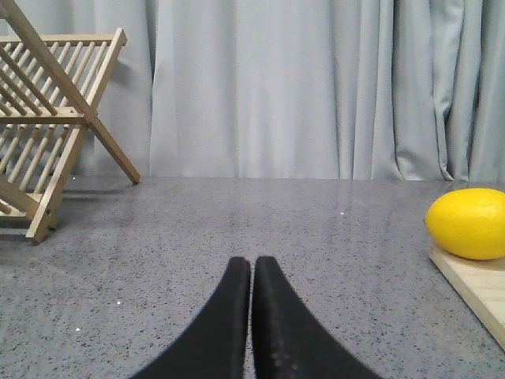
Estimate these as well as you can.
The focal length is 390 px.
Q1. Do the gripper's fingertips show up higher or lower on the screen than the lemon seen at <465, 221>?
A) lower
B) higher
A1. A) lower

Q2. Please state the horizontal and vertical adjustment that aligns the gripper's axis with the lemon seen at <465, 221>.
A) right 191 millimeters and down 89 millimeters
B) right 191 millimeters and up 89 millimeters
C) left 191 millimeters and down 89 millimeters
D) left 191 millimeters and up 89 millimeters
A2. A) right 191 millimeters and down 89 millimeters

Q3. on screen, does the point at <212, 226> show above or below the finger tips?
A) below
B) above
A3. B) above

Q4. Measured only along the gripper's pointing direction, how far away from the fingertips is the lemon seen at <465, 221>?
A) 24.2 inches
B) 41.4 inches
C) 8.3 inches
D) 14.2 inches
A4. C) 8.3 inches

